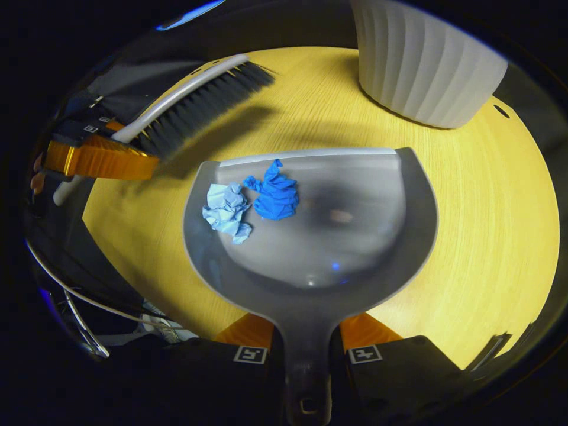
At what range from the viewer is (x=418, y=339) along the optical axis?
0.052 meters

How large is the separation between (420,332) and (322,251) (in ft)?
0.456

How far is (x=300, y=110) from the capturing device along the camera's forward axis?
216 mm

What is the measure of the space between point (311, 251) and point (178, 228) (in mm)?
164

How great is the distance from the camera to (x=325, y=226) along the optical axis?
5.74 inches

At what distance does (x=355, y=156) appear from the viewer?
149 millimetres

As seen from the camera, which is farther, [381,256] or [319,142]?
[319,142]

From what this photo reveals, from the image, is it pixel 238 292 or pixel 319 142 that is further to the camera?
pixel 319 142

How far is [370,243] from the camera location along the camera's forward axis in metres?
0.133

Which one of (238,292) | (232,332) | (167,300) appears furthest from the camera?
(167,300)

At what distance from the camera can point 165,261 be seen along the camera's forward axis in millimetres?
196

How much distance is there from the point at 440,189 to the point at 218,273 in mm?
223

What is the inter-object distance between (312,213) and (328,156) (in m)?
0.058

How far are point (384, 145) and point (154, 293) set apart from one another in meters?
0.351

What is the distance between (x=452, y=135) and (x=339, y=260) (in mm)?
241

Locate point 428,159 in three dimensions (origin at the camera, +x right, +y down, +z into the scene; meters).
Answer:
(0.157, -0.070, 0.156)

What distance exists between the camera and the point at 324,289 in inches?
4.98

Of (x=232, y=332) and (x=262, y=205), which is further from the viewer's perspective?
(x=262, y=205)

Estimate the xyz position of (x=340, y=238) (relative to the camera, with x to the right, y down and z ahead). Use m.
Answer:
(0.043, 0.022, 0.140)

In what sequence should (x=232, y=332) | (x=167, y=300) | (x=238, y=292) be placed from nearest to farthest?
(x=232, y=332), (x=238, y=292), (x=167, y=300)

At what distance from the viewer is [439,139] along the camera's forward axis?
158mm

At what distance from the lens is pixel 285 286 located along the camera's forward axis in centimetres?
13.4

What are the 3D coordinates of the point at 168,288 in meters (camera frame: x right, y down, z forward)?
(-0.145, 0.103, 0.185)
